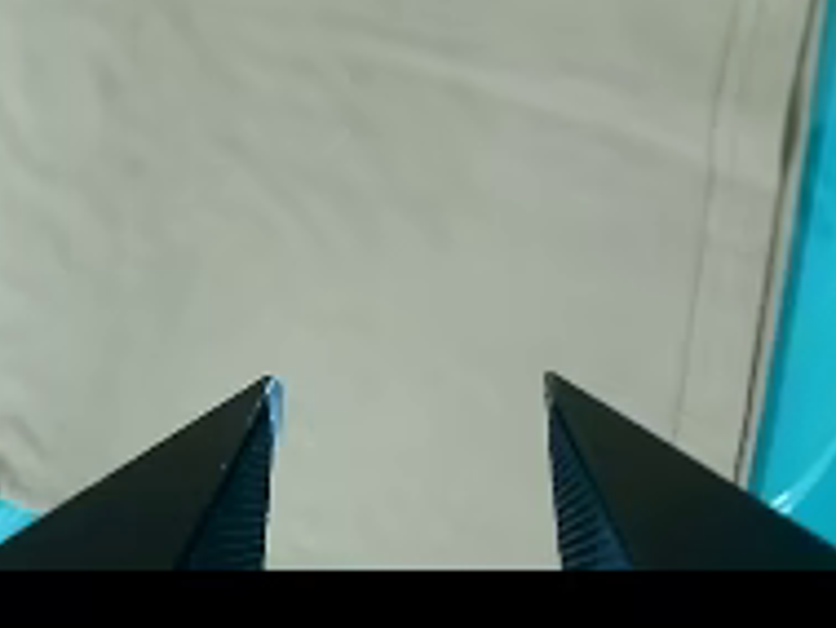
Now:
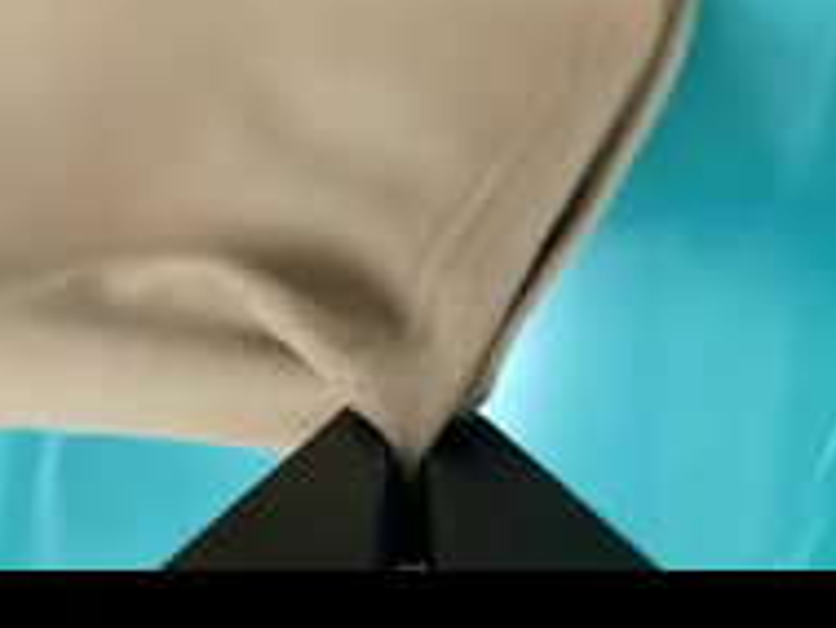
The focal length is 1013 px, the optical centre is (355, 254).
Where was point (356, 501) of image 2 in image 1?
on the gripper
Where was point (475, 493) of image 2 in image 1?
on the gripper
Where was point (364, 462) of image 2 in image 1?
on the gripper
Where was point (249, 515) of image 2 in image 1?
on the gripper
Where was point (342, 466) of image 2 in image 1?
on the gripper
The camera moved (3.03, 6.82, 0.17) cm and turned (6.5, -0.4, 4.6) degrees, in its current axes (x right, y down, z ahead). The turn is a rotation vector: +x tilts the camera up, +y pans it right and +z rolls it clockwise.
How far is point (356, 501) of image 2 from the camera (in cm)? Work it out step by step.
In image 1: it moves with the camera, so can't triangulate
Depth by eye ≈ 12.0 cm
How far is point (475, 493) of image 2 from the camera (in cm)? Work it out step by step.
In image 1: it moves with the camera, so can't triangulate
Depth by eye ≈ 12.6 cm
